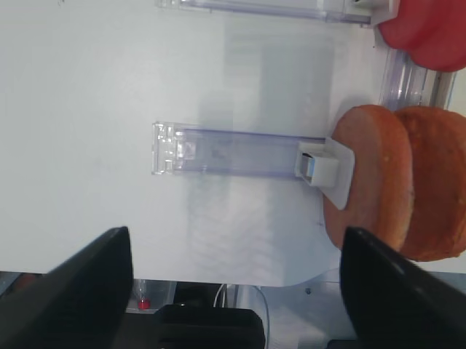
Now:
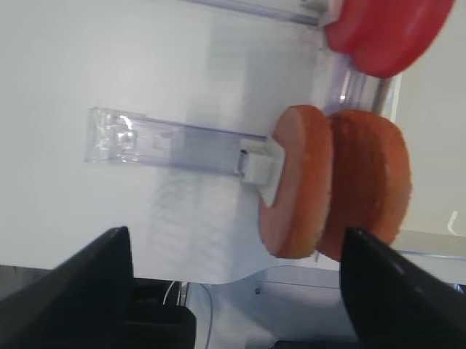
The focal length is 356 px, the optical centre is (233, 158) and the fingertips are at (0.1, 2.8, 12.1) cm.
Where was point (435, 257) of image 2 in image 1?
out of view
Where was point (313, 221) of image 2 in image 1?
[398, 223]
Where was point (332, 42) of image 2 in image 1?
[389, 39]
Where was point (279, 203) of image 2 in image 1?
[353, 206]
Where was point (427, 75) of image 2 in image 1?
out of view
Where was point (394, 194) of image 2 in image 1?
out of view
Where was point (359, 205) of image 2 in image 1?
[439, 204]
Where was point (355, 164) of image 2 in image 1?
[430, 162]
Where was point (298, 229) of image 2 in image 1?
[381, 231]
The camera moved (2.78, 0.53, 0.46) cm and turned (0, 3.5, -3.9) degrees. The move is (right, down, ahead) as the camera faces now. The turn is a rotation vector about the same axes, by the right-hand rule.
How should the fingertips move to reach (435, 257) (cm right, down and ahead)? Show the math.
Same point in image 1: out of view, so can't triangulate
Estimated depth ~ 28.8 cm
Right of the camera ~ 16.2 cm
Down from the camera ~ 7.9 cm
From the fingertips = (right, down, depth) - fingertips = (16.2, 7.9, 28.8) - (0.1, 2.8, 12.1) = (16.1, 5.1, 16.7) cm
Between the fingers? no
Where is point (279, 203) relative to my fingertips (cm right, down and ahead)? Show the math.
Same point in image 1: (353, 206)
Lens distortion: small
Without the rotation = (353, 206) rotated by (0, -3.5, 3.9) degrees = (326, 212)
Parallax in x = 326 - 279 = 47 px
Pixels from centre = 326 - 233 = 93 px
Depth = (focal length * move right - pixels from centre * move ahead) / parallax = (356 * 2.78 - 93 * 0.46) / 47 = (989.68 - 42.78) / 47 = 946.9 / 47 = 20.1 cm
Right of the camera = (x - centre x) * depth / focal length = (279 - 233) * 20.1 / 356 = 2.6 cm
Down from the camera = (y - centre y) * depth / focal length = (203 - 158) * 20.1 / 356 = 2.5 cm
From the fingertips = (right, down, depth) - fingertips = (2.6, 2.5, 20.1) - (0.1, 2.8, 12.1) = (2.5, -0.3, 8.0) cm
Between the fingers? no
